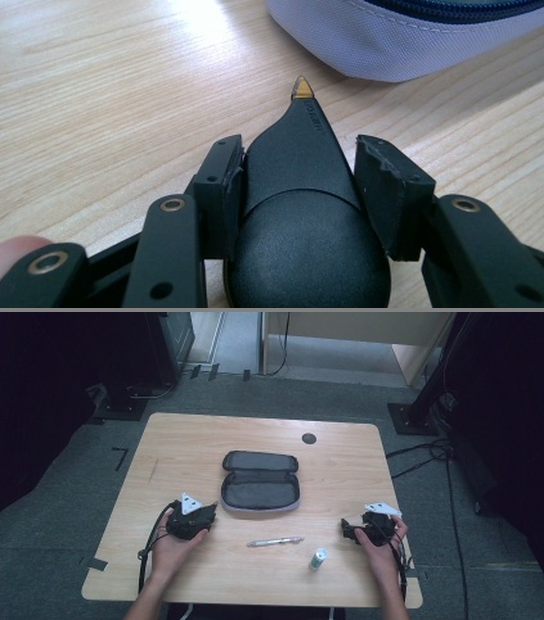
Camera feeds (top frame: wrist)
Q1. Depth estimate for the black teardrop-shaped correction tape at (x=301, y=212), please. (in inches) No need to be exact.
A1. Somewhere near 3 inches.

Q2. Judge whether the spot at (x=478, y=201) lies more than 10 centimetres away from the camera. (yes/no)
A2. No

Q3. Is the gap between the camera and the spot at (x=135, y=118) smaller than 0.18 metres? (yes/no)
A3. Yes

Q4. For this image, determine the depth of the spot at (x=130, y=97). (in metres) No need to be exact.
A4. Somewhere near 0.13 metres.

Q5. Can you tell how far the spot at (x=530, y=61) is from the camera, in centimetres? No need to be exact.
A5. Estimated at 14 centimetres.

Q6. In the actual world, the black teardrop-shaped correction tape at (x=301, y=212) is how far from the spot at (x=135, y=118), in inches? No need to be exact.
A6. About 4 inches, straight-line.

